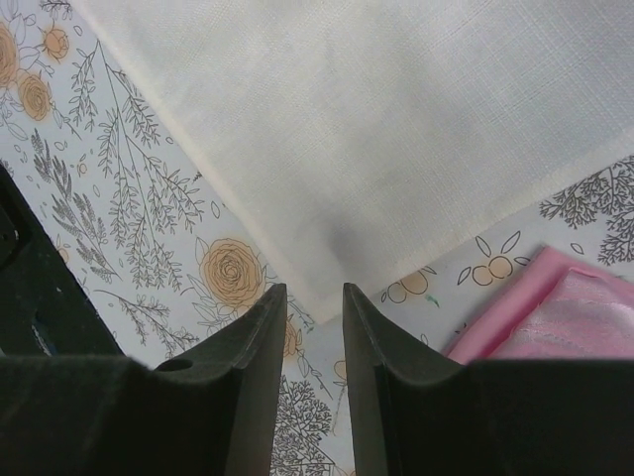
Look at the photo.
closer to camera: point [228, 342] or the floral tablecloth at [129, 218]? Use a full sentence.

Of point [228, 342] and the floral tablecloth at [129, 218], the shallower in depth is point [228, 342].

So how far away from us is point [496, 349] in this picture? Use a full sentence.

From the viewpoint of this photo, point [496, 349] is 15.4 cm away.

Seen from the camera, which is farther off, point [265, 186] or point [429, 83]? Use a full sentence.

Of point [265, 186] and point [429, 83], the one farther from the camera is point [265, 186].

What's the distance from my viewpoint to point [610, 173]? Tell me briefly.

The range from the camera to point [610, 173] is 14.1 cm.

Using depth, how far is point [429, 83] from the floral tablecloth at [129, 218]? Use a full sentence.

The direct distance between point [429, 83] and the floral tablecloth at [129, 218] works out to 18.5 cm.

distance camera point [369, 206]
Tell me briefly.

The photo places point [369, 206] at a depth of 17.8 cm.

How far is point [1, 108] from me, looking through this camera? Use a full sentence.

From the viewpoint of this photo, point [1, 108] is 26.0 cm away.

Straight-line distance, point [496, 349] to point [610, 173]? Tell me briefly.

Going straight from point [496, 349] to point [610, 173] covers 7.8 cm.

